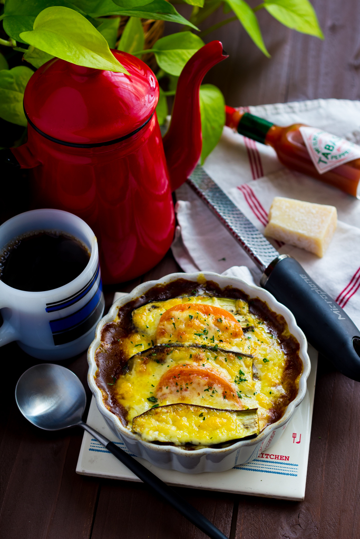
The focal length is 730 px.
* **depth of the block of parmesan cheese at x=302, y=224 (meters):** 0.699
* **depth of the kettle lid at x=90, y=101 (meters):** 0.554
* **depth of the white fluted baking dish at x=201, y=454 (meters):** 0.519
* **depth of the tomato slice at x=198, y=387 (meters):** 0.549
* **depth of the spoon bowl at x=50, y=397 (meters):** 0.611
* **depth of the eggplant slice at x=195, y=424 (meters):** 0.533
